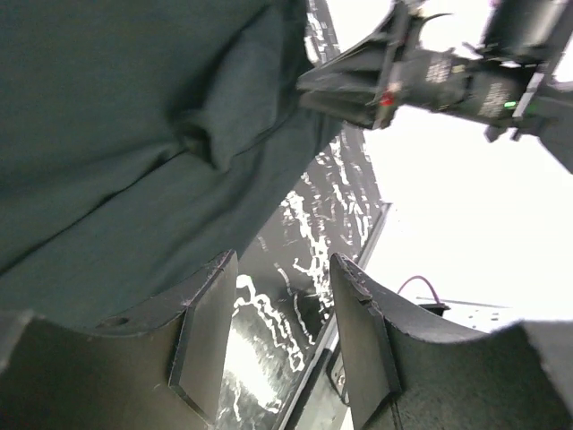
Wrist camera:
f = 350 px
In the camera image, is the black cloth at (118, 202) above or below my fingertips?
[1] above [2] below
[1] above
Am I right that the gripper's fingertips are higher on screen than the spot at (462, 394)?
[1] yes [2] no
[1] yes
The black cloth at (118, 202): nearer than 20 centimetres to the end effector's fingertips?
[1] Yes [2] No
[1] Yes
